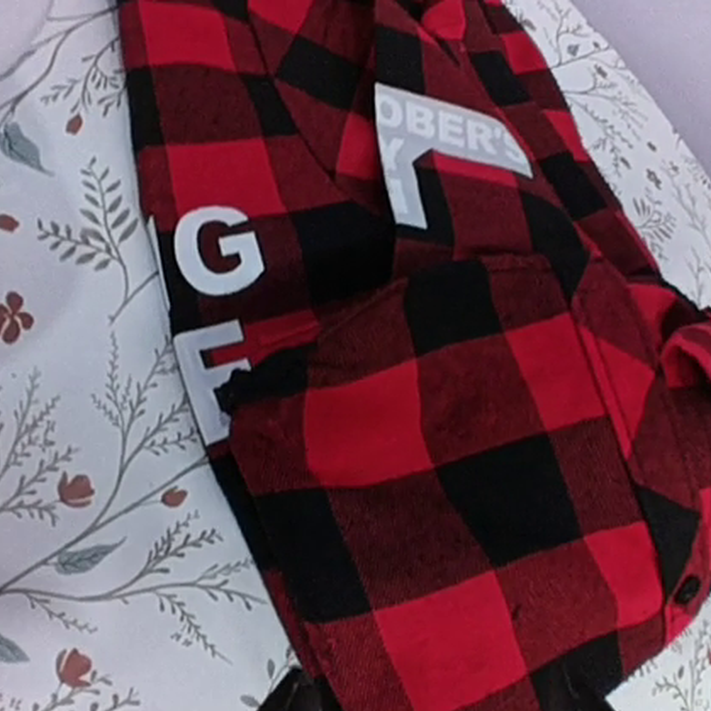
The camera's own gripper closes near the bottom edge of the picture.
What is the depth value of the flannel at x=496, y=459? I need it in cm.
18.3 cm or so.

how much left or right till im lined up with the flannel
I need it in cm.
2.0 cm right.

